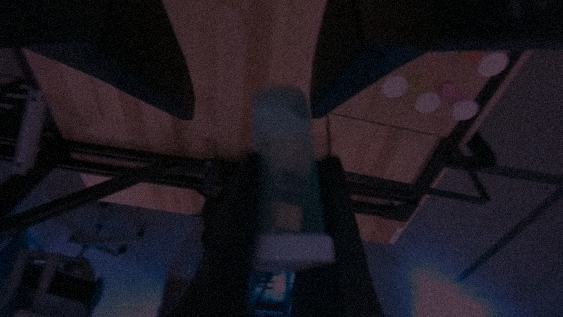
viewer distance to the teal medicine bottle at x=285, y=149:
9.5cm
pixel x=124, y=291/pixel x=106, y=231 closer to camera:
Pixel x=106, y=231
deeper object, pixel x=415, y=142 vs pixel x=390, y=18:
Pixel x=415, y=142
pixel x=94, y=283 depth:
176.3cm
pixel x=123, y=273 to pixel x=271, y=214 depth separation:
263.8cm
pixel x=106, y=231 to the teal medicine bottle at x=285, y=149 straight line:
262.7cm
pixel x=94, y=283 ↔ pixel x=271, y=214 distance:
218.1cm
